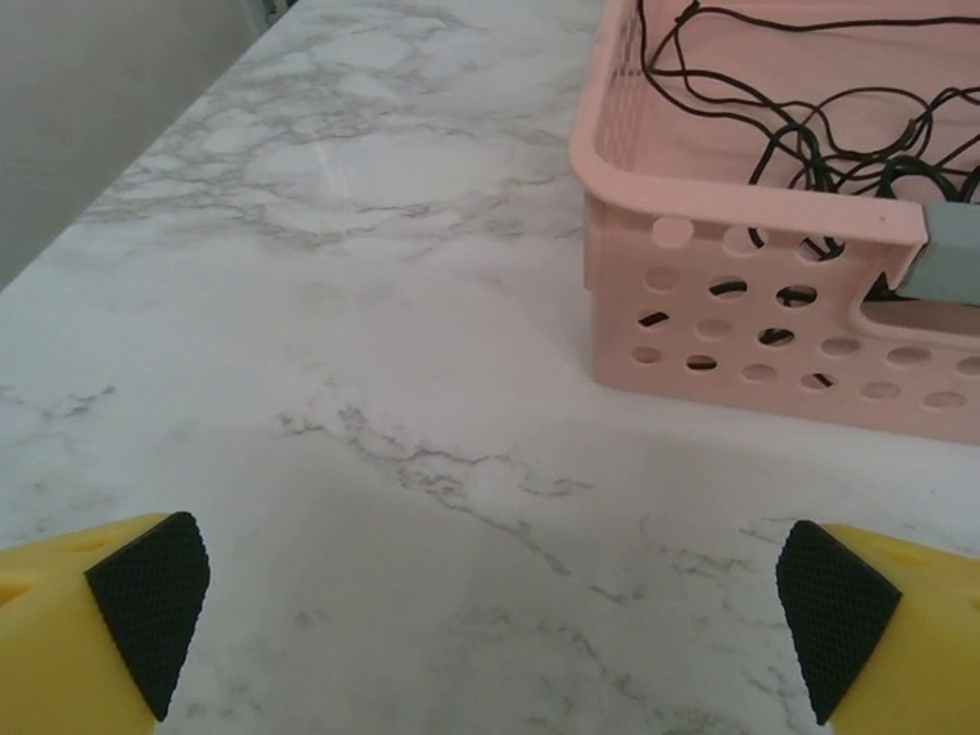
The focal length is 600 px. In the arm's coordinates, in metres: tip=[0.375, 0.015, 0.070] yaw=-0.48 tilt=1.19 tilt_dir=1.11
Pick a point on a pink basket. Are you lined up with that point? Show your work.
Pink basket: pixel (735, 307)
Spot straight below the gripper: (509, 649)
Error right in the image: about 0.054 m
Error up in the image: about 0.060 m
Image right, in the arm's axes = (cos(yaw), sin(yaw)) = (cos(-0.48), sin(-0.48)) = (0.887, -0.462)
Image up, in the arm's axes = (-sin(yaw), cos(yaw)) = (0.462, 0.887)
Move = error right * image right + error up * image up = 0.054 * (0.887, -0.462) + 0.060 * (0.462, 0.887) = (0.076, 0.028) m
Goal = tip + move = (0.375, 0.015) + (0.076, 0.028) = (0.451, 0.043) m
Distance to move = sqrt(0.076^2 + 0.028^2) = 0.081 m
Lined up (within 0.02 m)? 0.081 >= 0.02, so no
